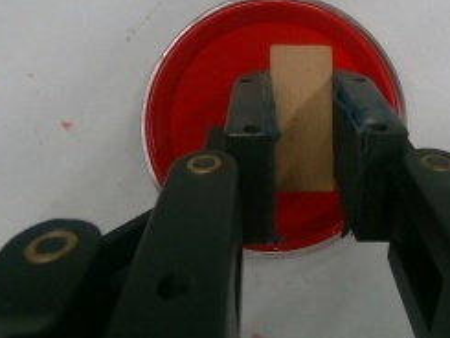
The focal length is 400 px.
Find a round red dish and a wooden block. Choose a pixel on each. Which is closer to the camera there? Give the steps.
Round red dish: at (217, 50), depth ~ 12.5 cm
Wooden block: at (302, 63), depth ~ 9.4 cm
Comparison: 9.4 < 12.5
Closer to the camera: wooden block
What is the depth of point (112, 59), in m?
0.138
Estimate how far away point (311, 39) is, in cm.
12.2
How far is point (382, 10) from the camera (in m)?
0.133
